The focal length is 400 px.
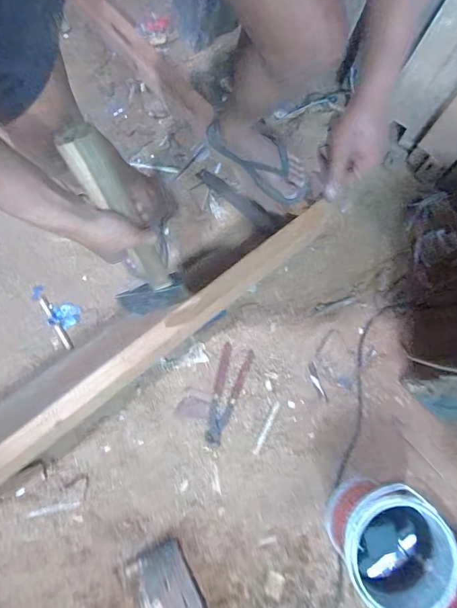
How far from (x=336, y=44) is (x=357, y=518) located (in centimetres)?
74.0

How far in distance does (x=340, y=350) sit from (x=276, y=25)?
0.692 metres

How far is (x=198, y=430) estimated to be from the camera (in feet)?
3.024

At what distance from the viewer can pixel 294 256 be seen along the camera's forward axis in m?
1.026

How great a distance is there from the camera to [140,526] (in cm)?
87.6

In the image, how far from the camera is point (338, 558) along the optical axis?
871 mm

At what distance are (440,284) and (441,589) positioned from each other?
0.633 m

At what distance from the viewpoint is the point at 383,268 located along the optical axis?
3.301ft

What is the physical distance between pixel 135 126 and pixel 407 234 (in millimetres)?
824

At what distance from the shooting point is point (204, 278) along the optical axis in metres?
1.000

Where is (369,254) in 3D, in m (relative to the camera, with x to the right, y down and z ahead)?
(0.368, -0.131, 1.016)

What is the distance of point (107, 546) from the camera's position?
87.5 cm

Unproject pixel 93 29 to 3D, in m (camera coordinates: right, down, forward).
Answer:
(-0.401, -0.821, 1.155)

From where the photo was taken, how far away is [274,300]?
0.992 metres

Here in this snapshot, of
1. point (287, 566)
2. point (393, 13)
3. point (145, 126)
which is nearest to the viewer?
point (393, 13)

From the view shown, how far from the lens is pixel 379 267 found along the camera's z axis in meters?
1.007

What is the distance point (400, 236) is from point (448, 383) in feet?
1.431

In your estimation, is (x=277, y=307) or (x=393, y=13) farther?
(x=277, y=307)

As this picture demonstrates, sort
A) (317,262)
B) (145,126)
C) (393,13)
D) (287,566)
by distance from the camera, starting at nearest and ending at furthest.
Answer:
(393,13), (287,566), (317,262), (145,126)

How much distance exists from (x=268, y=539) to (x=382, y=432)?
33.8cm

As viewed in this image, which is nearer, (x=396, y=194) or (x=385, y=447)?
(x=385, y=447)

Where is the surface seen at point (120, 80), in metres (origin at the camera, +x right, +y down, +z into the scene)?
(-0.321, -0.668, 1.162)
